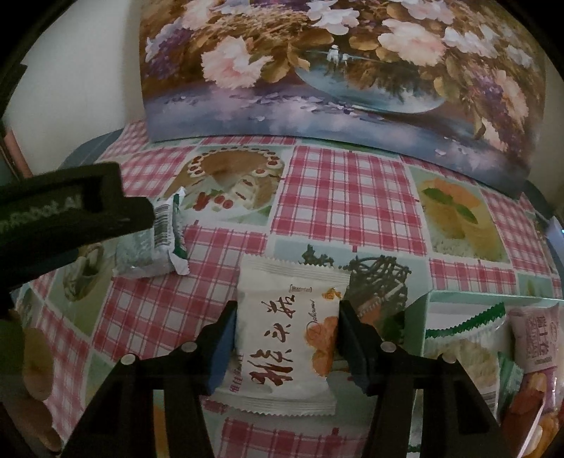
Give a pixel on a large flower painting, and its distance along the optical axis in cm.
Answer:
[334,69], 16.5 cm

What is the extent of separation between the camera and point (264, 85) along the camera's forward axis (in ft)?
0.623

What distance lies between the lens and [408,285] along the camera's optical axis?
13.0 cm

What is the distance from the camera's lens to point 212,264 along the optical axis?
144 mm

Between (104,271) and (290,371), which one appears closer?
(290,371)

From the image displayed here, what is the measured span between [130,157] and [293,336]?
0.329 metres

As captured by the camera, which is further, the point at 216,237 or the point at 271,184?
the point at 271,184

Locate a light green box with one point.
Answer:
(468, 328)

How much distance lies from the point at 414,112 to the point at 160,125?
0.328 meters

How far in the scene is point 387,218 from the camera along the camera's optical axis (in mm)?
160

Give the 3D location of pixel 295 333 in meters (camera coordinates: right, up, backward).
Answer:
(0.005, -0.041, -0.098)

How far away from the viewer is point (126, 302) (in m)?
0.128

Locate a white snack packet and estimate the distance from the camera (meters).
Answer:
(285,338), 0.097 meters

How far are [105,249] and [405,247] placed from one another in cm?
26.2

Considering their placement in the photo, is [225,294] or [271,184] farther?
[271,184]

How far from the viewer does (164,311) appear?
125 mm

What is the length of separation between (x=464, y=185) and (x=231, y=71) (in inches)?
12.07

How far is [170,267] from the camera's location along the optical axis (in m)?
0.134

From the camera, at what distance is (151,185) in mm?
197

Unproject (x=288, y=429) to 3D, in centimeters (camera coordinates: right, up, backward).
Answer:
(0.2, -9.8, -8.7)
